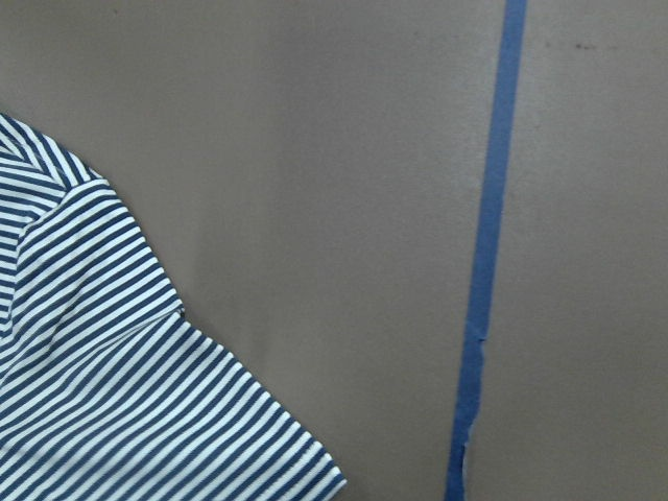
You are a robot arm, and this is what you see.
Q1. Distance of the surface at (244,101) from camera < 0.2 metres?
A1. Nope.

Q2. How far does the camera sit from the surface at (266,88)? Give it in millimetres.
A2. 253 millimetres.

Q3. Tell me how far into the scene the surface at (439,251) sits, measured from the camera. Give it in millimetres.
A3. 226 millimetres.

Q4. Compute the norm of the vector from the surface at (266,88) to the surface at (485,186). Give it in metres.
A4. 0.123 metres.

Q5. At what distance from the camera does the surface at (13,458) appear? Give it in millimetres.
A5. 227 millimetres.

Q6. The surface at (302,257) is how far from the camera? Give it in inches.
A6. 9.2 inches.

